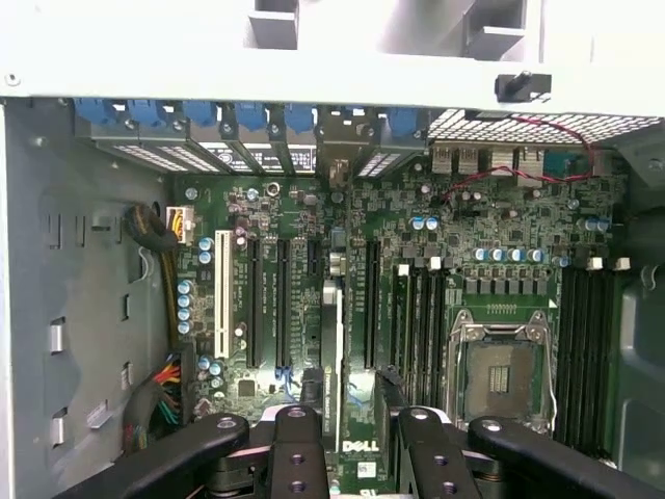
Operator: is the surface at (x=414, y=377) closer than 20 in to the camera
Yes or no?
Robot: yes
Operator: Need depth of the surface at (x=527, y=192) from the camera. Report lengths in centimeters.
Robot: ~29 cm
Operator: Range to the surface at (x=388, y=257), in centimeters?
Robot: ~29 cm
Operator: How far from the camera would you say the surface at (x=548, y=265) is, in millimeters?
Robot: ~294 mm
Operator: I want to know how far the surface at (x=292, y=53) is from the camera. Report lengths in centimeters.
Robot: ~13 cm
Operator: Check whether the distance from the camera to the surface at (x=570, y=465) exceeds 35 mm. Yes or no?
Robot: yes
